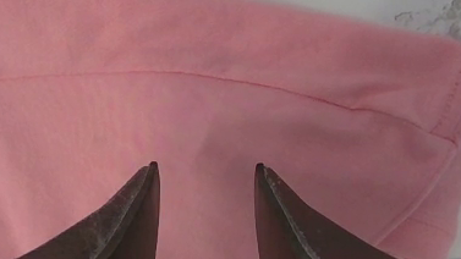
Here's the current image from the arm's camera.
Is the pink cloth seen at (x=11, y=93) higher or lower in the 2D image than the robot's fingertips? higher
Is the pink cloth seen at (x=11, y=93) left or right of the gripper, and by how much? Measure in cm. 7.6 cm left
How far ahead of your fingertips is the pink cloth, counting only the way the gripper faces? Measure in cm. ~4.6 cm
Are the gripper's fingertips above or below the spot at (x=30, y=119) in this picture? below
